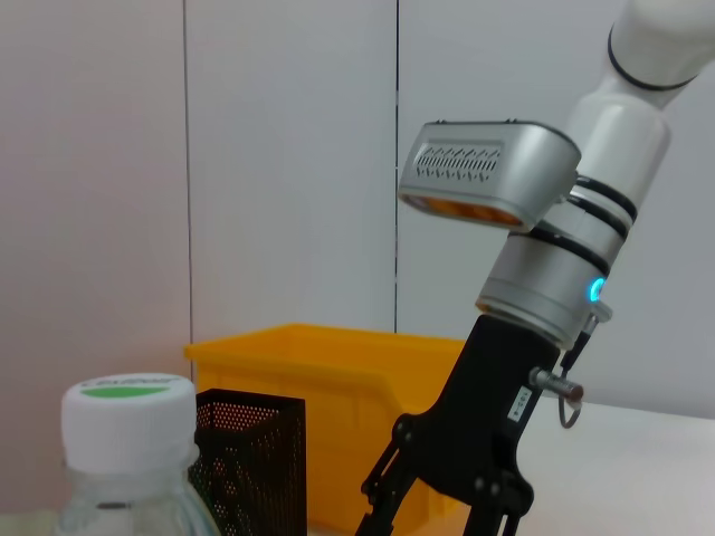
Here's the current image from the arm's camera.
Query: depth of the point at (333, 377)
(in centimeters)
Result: About 45.4 cm.
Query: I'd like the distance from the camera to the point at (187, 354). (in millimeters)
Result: About 522 mm from the camera.
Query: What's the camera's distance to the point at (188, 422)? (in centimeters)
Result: 17.4 cm from the camera.
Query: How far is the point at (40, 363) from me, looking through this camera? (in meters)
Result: 0.473 m.
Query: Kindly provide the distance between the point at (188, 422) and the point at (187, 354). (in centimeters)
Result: I'd say 35.9 cm.
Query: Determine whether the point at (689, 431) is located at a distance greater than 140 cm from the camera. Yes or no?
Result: No.
